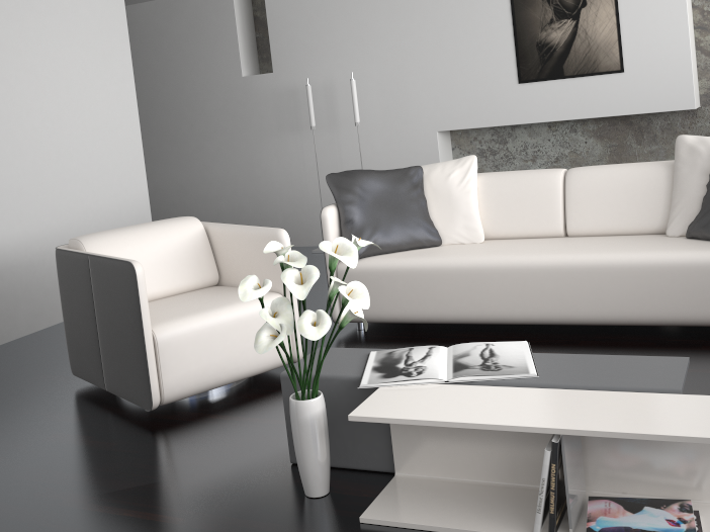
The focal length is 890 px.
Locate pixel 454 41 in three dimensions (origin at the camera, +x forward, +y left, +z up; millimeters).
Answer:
(6571, -751, 1680)

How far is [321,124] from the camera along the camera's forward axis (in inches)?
284

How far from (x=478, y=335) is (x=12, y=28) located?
3.32 metres

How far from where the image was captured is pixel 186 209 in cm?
801

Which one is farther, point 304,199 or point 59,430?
point 304,199

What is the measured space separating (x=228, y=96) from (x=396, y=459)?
5259mm

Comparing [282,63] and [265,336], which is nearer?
[265,336]

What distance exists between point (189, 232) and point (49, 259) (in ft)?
5.37

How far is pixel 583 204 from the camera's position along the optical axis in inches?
181

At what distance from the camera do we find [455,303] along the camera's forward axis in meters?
4.36

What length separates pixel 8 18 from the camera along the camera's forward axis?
5.21m

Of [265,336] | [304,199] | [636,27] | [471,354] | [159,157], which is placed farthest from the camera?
[159,157]

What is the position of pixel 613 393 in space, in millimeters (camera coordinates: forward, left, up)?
(2538, -711, -347)

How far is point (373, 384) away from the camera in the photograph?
2.80m

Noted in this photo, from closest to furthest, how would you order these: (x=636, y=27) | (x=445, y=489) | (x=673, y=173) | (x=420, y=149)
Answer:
(x=445, y=489)
(x=673, y=173)
(x=636, y=27)
(x=420, y=149)

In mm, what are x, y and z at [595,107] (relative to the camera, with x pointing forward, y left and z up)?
(6234, -1692, 1114)

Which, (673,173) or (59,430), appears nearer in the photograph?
(59,430)

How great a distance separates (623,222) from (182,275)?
86.5 inches

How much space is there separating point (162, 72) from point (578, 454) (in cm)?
620

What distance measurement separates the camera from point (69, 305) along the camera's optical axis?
411cm

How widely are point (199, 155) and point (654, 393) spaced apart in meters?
5.91

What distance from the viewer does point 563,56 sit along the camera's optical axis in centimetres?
624

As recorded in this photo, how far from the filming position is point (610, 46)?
20.0ft
